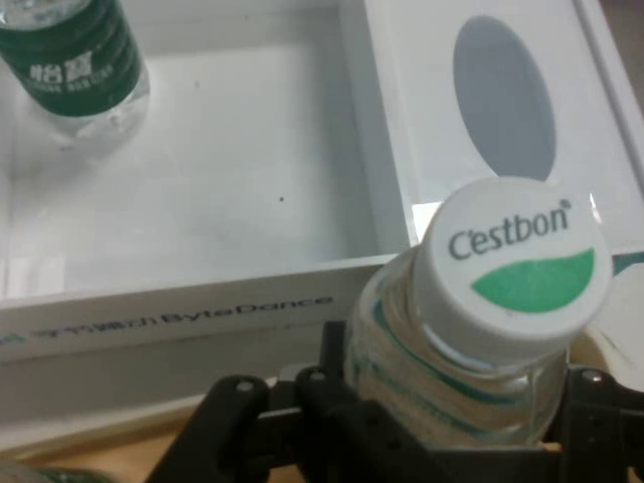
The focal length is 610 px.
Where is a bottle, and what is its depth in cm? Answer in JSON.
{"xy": [70, 50], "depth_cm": 26.4}
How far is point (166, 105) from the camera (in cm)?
34.4
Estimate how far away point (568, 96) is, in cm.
26.5
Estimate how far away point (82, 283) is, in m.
0.305
